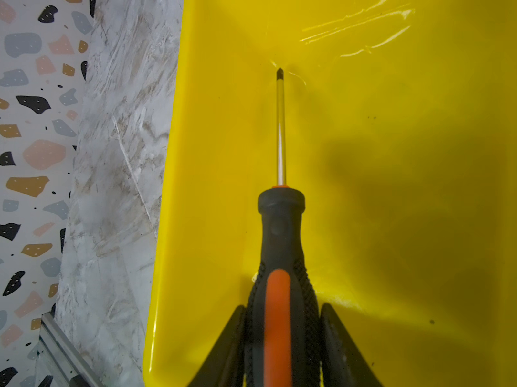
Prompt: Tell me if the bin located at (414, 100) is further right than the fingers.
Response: Yep

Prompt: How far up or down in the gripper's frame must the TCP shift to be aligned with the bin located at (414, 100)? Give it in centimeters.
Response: Up by 7.5 cm

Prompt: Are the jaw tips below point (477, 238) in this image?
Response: Yep

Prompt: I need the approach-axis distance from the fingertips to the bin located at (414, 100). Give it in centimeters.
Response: ~7.4 cm

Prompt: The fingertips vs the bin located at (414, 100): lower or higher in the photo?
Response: Lower

